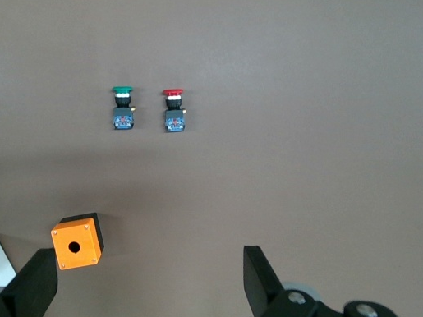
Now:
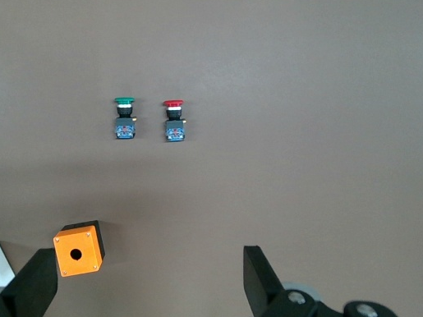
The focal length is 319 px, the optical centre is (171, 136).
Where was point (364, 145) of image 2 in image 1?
[368, 135]
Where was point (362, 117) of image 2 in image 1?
[367, 107]
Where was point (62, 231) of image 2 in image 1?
[59, 223]
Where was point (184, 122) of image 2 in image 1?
[184, 112]
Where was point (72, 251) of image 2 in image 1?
[70, 244]
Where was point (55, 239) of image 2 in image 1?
[53, 232]
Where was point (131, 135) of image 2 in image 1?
[129, 125]
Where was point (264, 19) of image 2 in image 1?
[266, 4]
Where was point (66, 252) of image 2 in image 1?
[64, 245]
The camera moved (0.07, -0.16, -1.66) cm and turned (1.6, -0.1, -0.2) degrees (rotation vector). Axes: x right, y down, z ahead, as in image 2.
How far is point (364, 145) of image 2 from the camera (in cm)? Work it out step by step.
Same point in image 1: (368, 135)
Lens distortion: small
Corrected for the turn = (368, 135) rotated by (-1.6, 0.1, 0.2) degrees = (369, 145)
Shift in x = 369 - 364 = 5 px, too small to triangulate
Estimated depth: about 63.7 cm
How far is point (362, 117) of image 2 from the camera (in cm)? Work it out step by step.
Same point in image 1: (367, 107)
Lens distortion: small
Corrected for the turn = (367, 107) rotated by (-1.6, 0.1, 0.2) degrees = (367, 117)
Shift in x = 367 - 362 = 5 px, too small to triangulate
Estimated depth: about 63.2 cm
